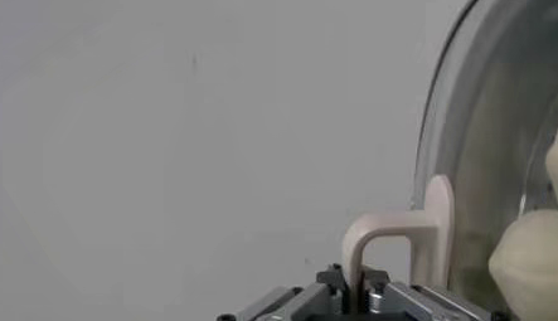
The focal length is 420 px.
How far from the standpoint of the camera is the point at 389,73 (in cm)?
47.6

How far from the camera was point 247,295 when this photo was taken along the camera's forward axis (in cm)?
50.5

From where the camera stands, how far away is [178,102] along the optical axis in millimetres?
502

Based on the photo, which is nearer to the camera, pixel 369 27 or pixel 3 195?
pixel 369 27

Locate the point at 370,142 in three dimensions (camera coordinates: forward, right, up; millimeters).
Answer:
(483, 110, 21)

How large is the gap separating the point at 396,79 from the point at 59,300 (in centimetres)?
48.3

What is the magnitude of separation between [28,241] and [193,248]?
0.20m

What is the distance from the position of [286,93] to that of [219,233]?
0.18 meters

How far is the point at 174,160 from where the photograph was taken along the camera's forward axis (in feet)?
1.66

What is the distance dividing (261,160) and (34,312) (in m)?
0.33

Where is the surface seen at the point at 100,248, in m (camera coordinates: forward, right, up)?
(0.519, -0.212, -0.106)

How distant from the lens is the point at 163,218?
1.674 ft

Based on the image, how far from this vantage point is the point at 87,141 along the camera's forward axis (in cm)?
51.4

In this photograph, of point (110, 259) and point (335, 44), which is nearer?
point (335, 44)

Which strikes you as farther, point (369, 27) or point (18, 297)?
point (18, 297)

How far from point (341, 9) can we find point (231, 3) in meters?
0.13

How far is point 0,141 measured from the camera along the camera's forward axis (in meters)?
0.52

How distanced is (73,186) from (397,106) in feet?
1.29

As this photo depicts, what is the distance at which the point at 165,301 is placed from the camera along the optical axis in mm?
514

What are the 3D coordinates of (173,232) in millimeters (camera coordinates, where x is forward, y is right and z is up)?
(510, -125, -86)

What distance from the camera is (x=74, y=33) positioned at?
50.9cm
